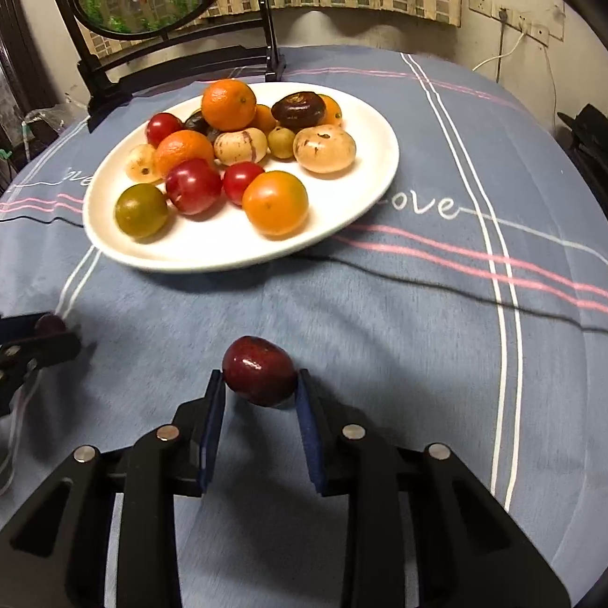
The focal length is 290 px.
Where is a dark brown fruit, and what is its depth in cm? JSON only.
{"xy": [259, 370], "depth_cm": 11.0}
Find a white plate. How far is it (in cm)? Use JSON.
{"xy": [222, 241], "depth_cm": 17.8}
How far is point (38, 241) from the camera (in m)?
0.237
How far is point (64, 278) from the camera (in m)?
0.202
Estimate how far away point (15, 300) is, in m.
0.201
